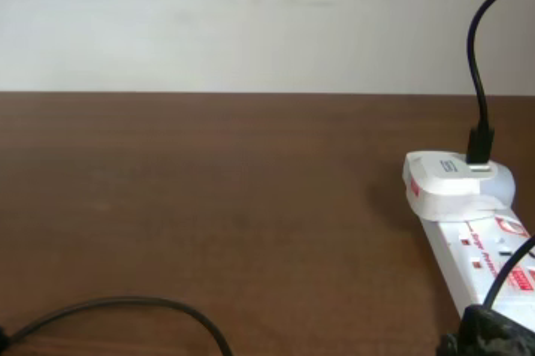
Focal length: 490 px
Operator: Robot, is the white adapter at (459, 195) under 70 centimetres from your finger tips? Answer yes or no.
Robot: Yes.
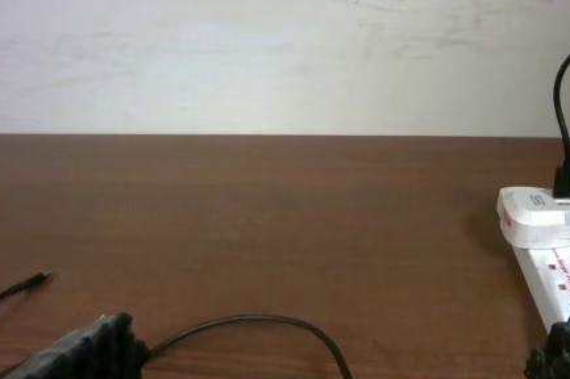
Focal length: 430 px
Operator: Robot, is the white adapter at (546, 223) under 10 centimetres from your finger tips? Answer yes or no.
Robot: No.
